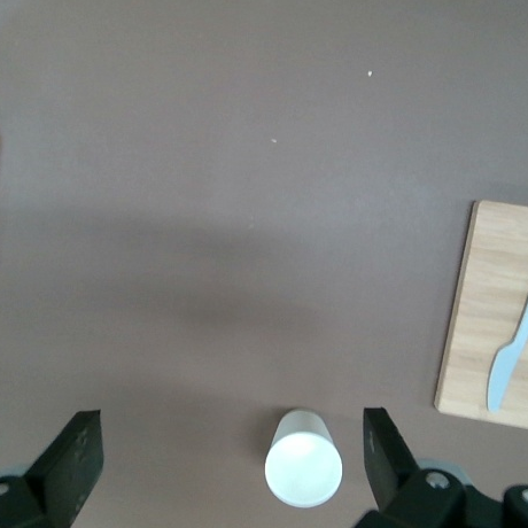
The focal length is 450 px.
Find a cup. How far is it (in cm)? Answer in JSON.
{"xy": [303, 470], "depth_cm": 45.0}
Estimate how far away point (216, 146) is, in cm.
50.2
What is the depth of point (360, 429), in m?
0.514
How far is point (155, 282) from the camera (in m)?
0.519
